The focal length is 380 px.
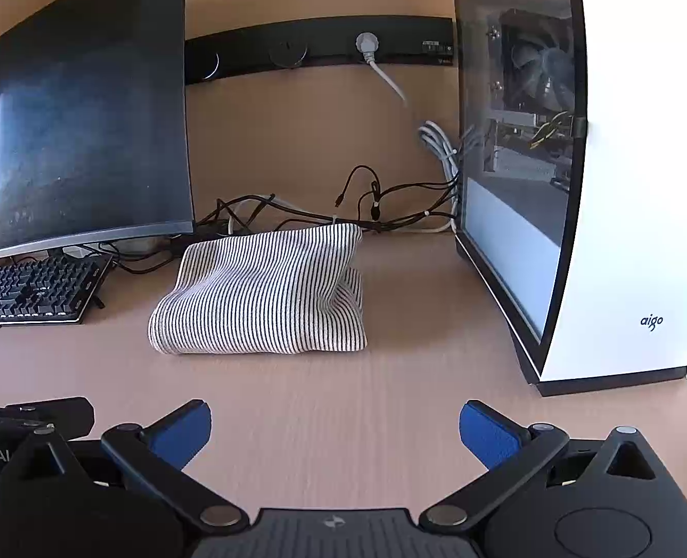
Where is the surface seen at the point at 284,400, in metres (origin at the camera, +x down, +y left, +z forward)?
(0.101, 0.050, 0.306)

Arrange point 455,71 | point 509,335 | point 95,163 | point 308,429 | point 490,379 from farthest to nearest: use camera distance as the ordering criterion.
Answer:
point 455,71, point 95,163, point 509,335, point 490,379, point 308,429

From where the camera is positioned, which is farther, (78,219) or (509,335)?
(78,219)

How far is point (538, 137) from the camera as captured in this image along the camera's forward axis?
28.2 centimetres

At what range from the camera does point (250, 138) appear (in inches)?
24.12

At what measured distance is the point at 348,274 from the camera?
0.403 meters

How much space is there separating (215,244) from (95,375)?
0.202 m

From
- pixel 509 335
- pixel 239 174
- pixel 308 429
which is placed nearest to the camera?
pixel 308 429

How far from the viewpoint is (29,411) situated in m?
0.101

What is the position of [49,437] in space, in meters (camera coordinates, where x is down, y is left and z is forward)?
(0.036, 0.071, 0.065)

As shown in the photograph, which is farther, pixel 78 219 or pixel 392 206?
pixel 392 206

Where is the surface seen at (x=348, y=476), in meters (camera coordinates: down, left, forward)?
(0.134, -0.004, 0.235)

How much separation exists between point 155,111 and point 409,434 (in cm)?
45.9

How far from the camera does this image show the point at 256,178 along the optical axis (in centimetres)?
63.9

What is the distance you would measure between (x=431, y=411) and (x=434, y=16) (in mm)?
590

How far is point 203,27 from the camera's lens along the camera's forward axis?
0.530m

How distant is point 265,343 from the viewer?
0.339 meters

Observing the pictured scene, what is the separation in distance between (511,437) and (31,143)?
676mm

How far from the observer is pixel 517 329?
33.7cm

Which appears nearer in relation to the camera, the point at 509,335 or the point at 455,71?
the point at 509,335

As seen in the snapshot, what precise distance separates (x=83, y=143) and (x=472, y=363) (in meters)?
0.563

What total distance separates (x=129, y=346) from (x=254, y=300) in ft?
0.576

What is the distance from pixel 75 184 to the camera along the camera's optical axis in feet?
1.449
